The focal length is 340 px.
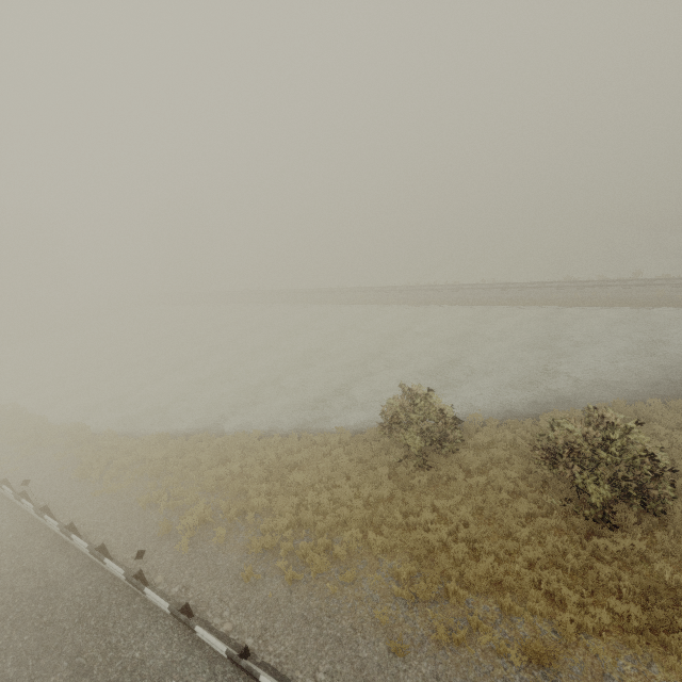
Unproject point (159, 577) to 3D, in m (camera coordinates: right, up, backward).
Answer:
(-5.45, -7.08, -10.23)

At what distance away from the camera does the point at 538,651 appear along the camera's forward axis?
7.18m

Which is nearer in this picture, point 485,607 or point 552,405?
point 485,607

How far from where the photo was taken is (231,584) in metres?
9.68

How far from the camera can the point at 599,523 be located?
936cm

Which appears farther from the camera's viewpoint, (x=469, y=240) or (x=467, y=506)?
(x=469, y=240)

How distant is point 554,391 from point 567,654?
11589 mm

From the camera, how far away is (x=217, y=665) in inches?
306

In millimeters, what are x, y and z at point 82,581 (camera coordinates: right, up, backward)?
(-7797, -7251, -10289)

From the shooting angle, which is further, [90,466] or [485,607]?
[90,466]

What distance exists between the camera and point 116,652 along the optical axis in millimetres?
8297

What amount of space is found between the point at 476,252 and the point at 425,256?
343 inches

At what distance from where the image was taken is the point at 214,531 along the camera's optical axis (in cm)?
1151

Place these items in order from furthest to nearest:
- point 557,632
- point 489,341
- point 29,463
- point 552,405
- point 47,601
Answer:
1. point 489,341
2. point 29,463
3. point 552,405
4. point 47,601
5. point 557,632

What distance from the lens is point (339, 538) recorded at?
10.6 metres

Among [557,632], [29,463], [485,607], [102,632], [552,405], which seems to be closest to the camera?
[557,632]

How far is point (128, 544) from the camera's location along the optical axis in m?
11.6

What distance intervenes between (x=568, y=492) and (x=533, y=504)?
121 centimetres

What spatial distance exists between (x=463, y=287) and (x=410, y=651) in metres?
30.8
